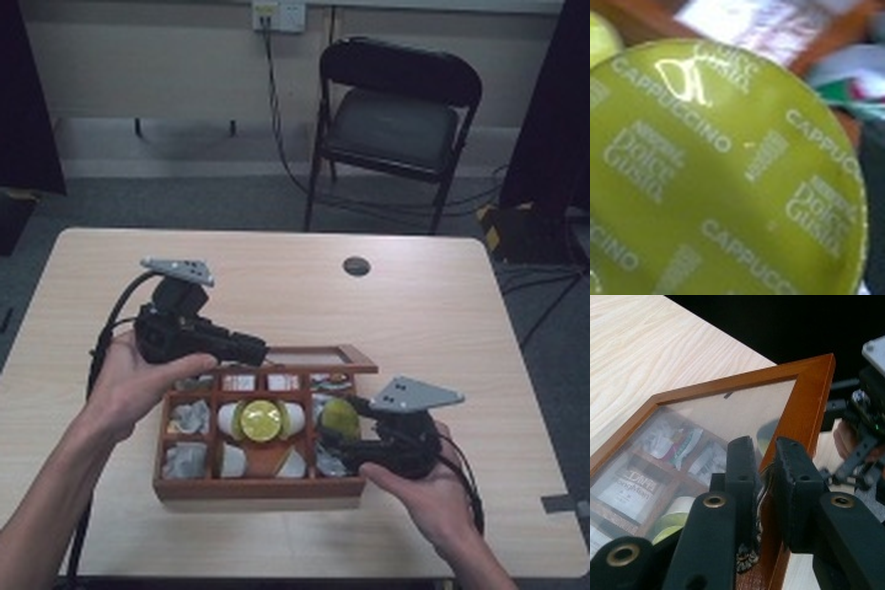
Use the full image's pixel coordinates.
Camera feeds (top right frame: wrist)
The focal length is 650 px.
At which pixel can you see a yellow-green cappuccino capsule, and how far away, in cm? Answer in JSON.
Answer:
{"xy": [693, 219], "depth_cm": 8.7}

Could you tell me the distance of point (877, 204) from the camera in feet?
0.320

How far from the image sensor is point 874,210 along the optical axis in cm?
9.8

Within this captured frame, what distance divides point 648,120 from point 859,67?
12.5cm

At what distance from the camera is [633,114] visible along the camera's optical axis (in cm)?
8.8

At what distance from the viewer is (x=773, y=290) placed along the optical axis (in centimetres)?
8.7

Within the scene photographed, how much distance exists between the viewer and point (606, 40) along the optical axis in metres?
0.202

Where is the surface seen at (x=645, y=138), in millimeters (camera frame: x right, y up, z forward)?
(-13, 1, 88)

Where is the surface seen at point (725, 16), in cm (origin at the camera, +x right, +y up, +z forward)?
(-0.5, 4.5, 22.5)

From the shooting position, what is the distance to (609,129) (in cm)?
8.8

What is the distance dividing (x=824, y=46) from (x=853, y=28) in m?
0.013

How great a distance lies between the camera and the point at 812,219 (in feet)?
0.291

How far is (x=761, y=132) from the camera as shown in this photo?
0.089 metres
